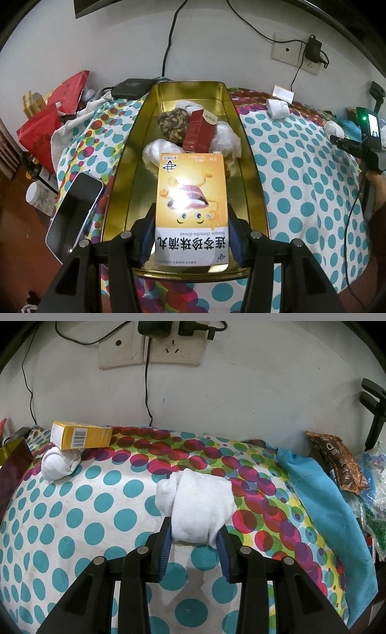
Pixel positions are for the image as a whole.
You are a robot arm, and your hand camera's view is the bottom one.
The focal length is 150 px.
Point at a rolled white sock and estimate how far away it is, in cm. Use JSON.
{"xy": [200, 504], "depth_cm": 11.4}
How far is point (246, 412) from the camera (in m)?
0.244
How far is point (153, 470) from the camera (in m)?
0.196
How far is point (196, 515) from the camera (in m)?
0.111
